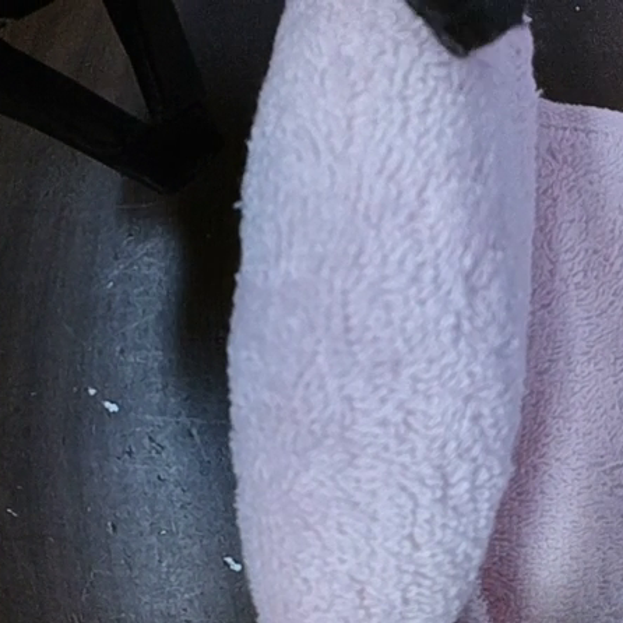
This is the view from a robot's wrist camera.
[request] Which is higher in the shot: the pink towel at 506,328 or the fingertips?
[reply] the pink towel at 506,328
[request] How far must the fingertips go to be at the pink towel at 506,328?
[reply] about 71mm
